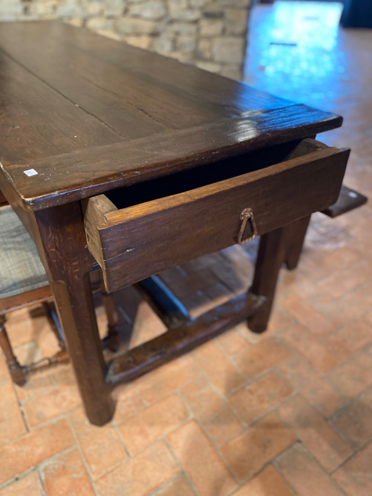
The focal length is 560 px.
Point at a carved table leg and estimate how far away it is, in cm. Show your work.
Pixel: (74, 302)
Opposite edges: (54, 207), (100, 425)
Apparent size = √((100 − 54)² + (425 − 207)²) = 223 px
Real size ≈ 49.5 cm
Depth = focal length × real size ÷ apparent size = 560 × 49.5 ÷ 223 = 124.3 cm
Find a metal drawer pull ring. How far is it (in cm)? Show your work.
Pixel: (244, 221)
Opposite edges: (245, 242), (248, 208)
Apparent size = √((248 − 245)² + (242 − 208)²) = 34 px
Real size ≈ 7.2 cm
Depth = focal length × real size ÷ apparent size = 560 × 7.2 ÷ 34 = 118.6 cm
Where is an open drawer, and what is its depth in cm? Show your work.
Pixel: (208, 208)
Opposite edges: (88, 248), (345, 163)
Apparent size = √((345 − 88)² + (248 − 163)²) = 271 px
Real size ≈ 56.0 cm
Depth = focal length × real size ÷ apparent size = 560 × 56.0 ÷ 271 = 115.7 cm
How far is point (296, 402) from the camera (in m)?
1.676
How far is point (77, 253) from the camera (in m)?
1.165
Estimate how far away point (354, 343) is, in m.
1.881
